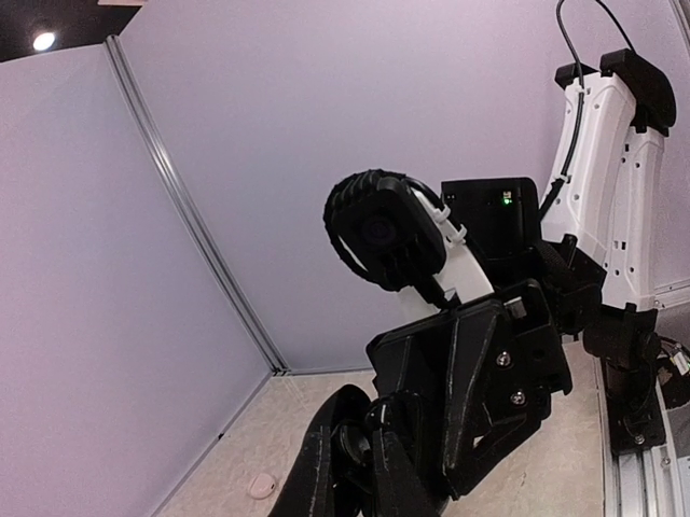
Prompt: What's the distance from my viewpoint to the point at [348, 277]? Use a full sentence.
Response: The depth of the point at [348, 277] is 75.5 cm.

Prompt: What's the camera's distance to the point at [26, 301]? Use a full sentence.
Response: The distance between the camera and the point at [26, 301] comes out to 49.6 cm.

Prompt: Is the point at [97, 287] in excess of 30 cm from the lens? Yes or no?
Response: yes

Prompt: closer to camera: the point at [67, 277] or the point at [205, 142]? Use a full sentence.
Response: Of the point at [67, 277] and the point at [205, 142], the lower depth value goes to the point at [67, 277].

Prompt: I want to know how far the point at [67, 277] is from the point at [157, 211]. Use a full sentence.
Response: The straight-line distance between the point at [67, 277] and the point at [157, 211] is 26.7 cm.

